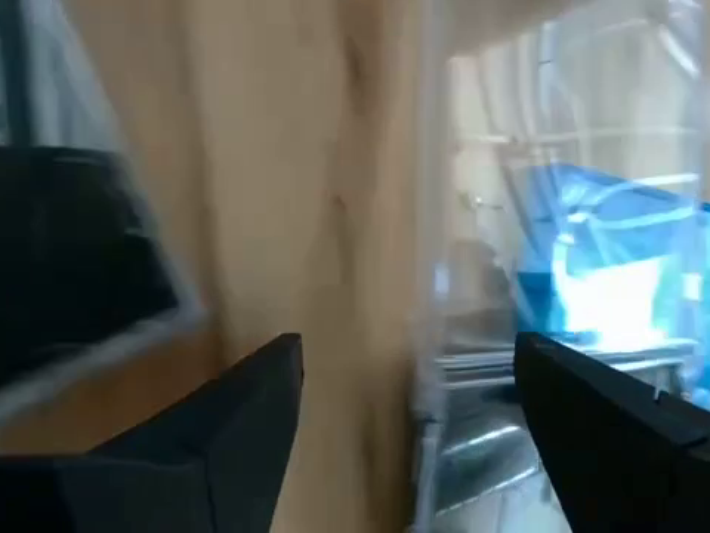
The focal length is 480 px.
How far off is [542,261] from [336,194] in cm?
7.8

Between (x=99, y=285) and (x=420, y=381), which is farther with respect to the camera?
(x=420, y=381)

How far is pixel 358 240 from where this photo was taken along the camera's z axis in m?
0.12

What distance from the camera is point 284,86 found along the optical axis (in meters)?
0.11

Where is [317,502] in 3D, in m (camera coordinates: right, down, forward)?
(-0.009, 0.059, 0.120)

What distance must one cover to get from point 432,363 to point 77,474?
4.30 inches

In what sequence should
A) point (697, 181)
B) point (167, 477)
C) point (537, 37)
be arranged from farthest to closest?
1. point (697, 181)
2. point (537, 37)
3. point (167, 477)

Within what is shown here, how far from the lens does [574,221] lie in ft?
0.53

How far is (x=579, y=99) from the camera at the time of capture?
0.17 metres

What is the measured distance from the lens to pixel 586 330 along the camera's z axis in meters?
0.17

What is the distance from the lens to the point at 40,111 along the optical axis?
8.5 centimetres

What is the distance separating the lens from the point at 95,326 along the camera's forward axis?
9.1 cm

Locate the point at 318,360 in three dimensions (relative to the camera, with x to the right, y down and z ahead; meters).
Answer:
(-0.009, 0.023, 0.118)

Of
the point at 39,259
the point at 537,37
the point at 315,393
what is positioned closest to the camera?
the point at 39,259

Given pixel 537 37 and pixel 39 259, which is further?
pixel 537 37

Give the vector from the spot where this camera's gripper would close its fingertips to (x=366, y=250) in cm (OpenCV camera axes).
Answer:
(-1.1, -2.3, 1.5)

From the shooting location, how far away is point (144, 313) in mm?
96

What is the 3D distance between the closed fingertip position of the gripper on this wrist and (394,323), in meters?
0.02

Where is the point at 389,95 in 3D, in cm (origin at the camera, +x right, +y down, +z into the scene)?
(0.9, -4.4, 12.5)

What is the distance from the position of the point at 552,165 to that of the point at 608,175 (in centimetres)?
3.2

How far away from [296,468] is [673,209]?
0.18m

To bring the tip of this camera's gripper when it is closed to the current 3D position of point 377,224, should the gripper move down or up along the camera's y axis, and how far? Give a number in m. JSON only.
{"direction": "up", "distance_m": 0.030}

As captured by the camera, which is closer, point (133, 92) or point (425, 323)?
point (133, 92)

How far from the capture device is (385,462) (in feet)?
0.43

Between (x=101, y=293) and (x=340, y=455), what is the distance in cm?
7.0

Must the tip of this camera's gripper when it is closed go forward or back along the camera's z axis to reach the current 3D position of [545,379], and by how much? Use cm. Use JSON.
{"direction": "back", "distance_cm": 2.0}

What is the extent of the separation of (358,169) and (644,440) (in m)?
0.08
